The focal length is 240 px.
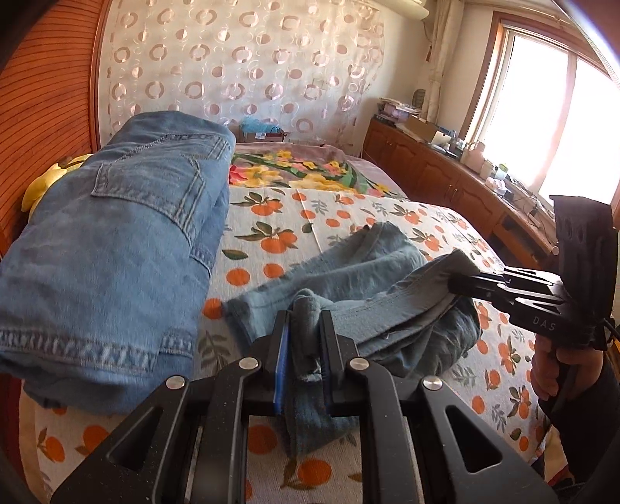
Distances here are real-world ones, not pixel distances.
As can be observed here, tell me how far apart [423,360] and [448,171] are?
163.8 cm

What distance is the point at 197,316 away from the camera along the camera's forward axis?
15.3 cm

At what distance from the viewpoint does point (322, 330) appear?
102 millimetres

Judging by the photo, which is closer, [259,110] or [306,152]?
[306,152]

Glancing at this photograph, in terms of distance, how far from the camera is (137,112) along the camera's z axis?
1.278 metres

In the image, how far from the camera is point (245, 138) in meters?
1.669

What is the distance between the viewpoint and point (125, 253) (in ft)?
0.287

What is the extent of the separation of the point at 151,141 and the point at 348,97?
2096 mm

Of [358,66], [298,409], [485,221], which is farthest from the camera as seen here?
[358,66]

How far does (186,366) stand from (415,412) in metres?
0.130

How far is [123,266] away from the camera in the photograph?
0.276 feet

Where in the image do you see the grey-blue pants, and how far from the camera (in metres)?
[349, 279], 0.220 metres

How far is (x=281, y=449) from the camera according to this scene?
0.389ft

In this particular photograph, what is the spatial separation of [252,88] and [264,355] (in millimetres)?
2062

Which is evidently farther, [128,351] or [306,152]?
[306,152]

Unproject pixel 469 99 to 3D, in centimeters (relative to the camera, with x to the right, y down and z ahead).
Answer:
(139.4, -135.9, 131.1)

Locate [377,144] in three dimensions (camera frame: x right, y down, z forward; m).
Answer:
(0.657, -1.051, 1.925)

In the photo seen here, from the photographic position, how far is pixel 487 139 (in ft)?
4.436
